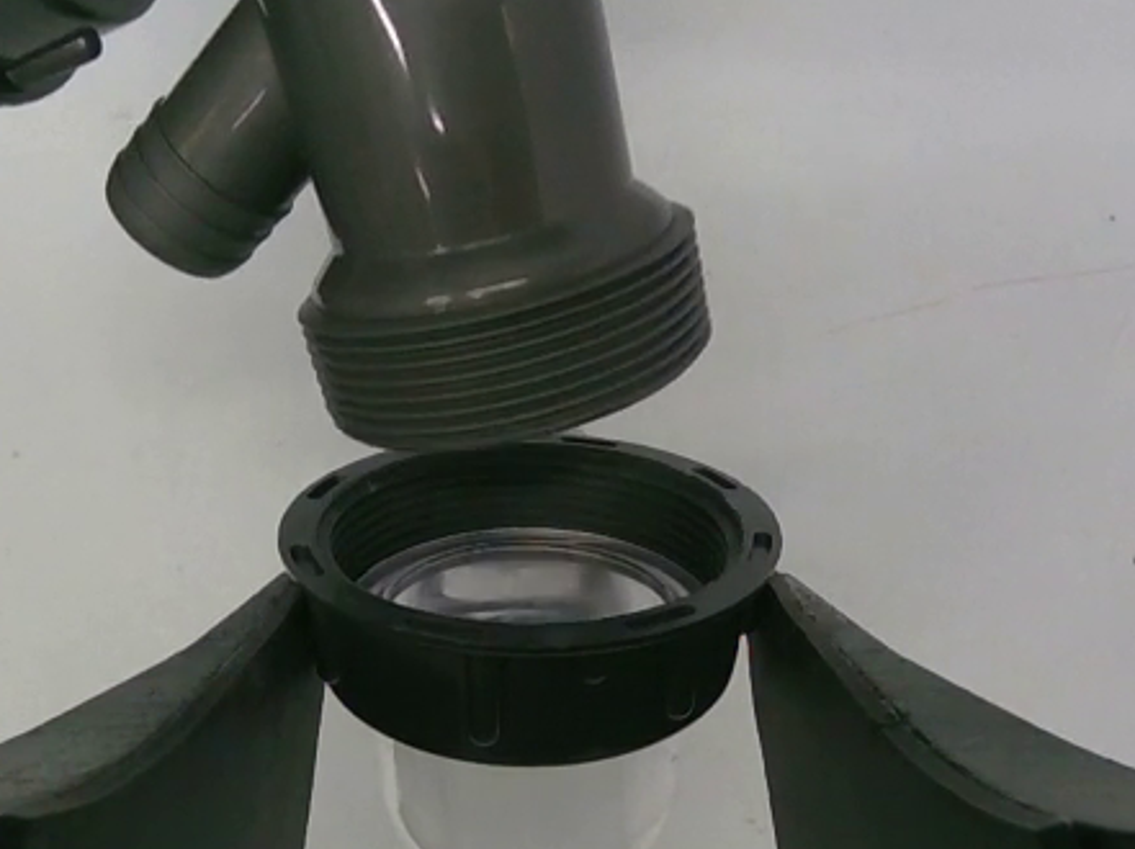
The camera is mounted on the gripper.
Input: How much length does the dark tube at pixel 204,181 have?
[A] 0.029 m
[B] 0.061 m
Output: [A]
